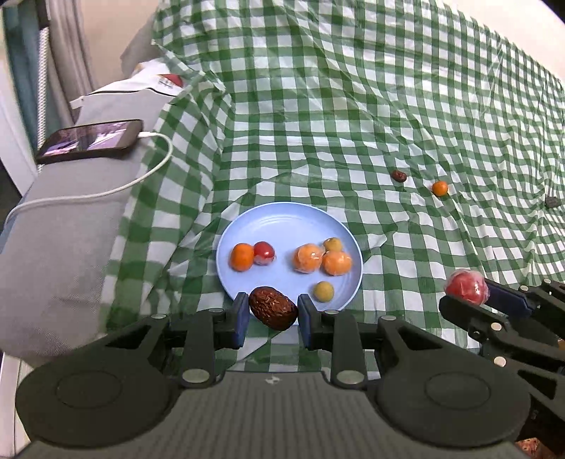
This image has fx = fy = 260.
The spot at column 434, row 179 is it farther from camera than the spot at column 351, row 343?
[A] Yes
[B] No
[A]
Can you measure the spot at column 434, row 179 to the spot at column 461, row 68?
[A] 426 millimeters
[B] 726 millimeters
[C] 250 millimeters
[A]
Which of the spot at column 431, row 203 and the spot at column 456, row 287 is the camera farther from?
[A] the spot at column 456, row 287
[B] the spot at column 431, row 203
[B]
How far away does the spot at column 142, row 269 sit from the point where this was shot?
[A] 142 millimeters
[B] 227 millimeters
[B]
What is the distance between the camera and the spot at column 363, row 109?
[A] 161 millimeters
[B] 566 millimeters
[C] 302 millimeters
[B]
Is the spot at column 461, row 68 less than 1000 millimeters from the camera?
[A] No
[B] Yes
[B]
